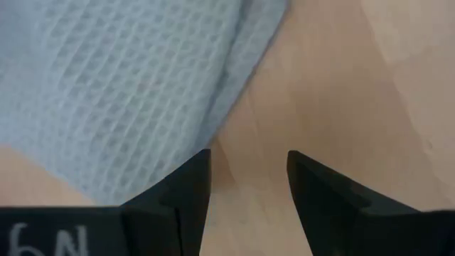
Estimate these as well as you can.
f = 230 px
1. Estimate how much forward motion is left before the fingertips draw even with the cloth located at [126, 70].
About 4.1 cm along the axis.
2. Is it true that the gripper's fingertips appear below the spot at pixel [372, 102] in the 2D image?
Yes.
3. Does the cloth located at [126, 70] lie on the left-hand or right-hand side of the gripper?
Easy: left.
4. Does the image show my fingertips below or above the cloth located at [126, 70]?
In the image, the fingertips are below the cloth located at [126, 70].
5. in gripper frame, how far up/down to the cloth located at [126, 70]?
Move the gripper 4.0 cm up.
